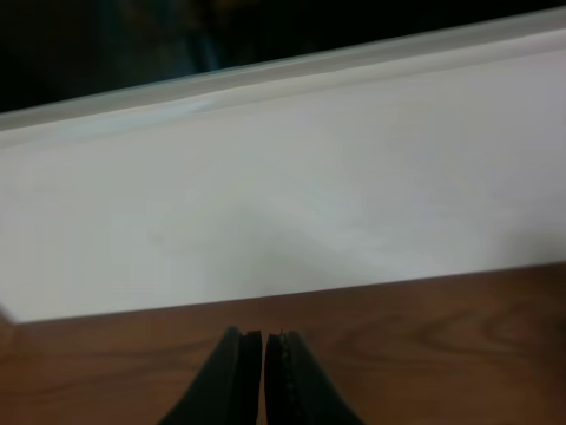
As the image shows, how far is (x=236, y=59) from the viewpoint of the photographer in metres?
0.46

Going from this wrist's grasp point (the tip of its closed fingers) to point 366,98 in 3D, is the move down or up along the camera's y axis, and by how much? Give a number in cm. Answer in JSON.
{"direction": "up", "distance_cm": 16.2}

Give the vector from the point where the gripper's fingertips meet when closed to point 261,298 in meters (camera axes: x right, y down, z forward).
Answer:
(-0.033, 0.115, 0.574)

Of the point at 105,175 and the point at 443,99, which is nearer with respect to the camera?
the point at 443,99

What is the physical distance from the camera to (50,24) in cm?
42.2

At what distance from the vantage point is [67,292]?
648mm

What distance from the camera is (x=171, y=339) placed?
630mm

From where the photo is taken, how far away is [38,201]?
0.52 metres

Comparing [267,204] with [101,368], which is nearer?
[267,204]

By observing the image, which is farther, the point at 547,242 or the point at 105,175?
the point at 547,242

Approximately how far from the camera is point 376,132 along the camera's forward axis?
0.47m

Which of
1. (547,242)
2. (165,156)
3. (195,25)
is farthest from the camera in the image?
(547,242)

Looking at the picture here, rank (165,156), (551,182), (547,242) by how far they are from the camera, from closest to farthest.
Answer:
(165,156) < (551,182) < (547,242)

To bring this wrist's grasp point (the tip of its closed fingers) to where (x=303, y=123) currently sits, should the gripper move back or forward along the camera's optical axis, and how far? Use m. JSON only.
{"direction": "forward", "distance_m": 0.359}

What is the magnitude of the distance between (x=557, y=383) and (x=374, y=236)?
0.29m

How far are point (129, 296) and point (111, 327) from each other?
0.222ft

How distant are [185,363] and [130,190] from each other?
285 mm

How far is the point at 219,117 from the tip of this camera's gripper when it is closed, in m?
0.39

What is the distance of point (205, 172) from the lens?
49.5 cm

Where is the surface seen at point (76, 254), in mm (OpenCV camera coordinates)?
(-327, 66, 587)

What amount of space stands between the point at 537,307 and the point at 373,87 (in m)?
0.42

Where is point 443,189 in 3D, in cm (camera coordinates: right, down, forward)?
(21.5, -3.1, 52.5)

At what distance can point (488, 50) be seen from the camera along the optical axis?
41.0 centimetres

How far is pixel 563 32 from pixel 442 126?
0.462ft

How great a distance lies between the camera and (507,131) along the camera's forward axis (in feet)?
1.54

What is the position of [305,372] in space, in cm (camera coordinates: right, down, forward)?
(0.4, 2.9, 7.0)

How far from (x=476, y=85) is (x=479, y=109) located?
3.0 centimetres
